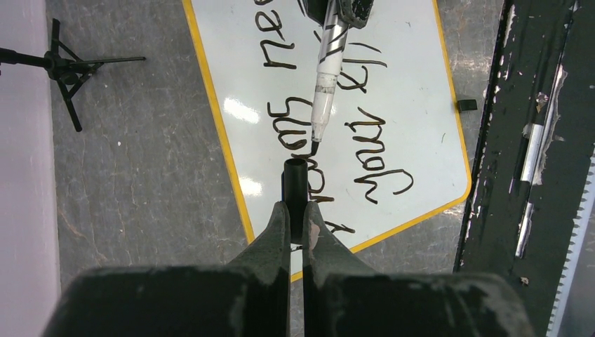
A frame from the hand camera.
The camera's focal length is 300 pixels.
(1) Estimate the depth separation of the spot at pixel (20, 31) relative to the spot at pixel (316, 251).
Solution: ~41.9 cm
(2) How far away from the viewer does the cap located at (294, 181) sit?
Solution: ~13.3 cm
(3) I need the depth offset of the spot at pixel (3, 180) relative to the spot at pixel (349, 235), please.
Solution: ~22.0 cm
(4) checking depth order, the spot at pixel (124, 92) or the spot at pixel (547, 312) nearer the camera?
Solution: the spot at pixel (547, 312)
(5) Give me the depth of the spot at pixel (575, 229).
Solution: ~36.4 cm
